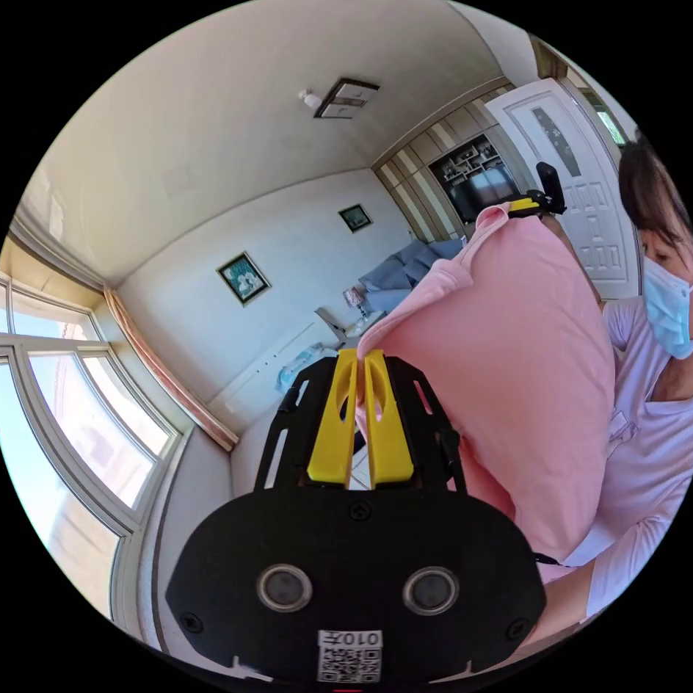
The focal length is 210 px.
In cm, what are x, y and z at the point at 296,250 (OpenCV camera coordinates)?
(-72.2, -136.8, 272.6)

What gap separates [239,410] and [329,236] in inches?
109.59

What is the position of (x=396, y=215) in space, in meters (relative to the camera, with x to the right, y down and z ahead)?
(0.965, -2.605, 3.551)

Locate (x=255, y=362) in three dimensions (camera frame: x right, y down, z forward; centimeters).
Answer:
(-113.9, 19.2, 244.1)

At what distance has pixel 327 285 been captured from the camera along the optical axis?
9.642ft

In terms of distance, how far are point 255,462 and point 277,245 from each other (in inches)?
104.05

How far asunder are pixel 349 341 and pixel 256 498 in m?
2.503

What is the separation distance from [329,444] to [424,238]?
180.39 inches

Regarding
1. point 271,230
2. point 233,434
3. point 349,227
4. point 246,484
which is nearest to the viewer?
point 246,484

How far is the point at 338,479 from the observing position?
0.195 ft

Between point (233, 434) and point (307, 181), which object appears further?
point (307, 181)

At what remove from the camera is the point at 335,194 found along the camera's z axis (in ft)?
9.797

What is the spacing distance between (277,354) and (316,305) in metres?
0.871

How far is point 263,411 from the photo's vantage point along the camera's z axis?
2.367 m

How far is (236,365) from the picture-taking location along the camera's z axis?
2378mm

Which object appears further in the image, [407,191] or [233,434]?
[407,191]

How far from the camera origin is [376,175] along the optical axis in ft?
11.014

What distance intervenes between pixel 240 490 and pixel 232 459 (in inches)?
23.31

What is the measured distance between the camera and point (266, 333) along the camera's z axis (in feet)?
8.394

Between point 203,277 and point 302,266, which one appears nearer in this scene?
point 203,277

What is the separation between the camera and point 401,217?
3612 millimetres

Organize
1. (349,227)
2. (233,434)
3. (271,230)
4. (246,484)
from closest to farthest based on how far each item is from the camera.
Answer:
(246,484) < (233,434) < (271,230) < (349,227)

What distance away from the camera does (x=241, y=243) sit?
2.391 m
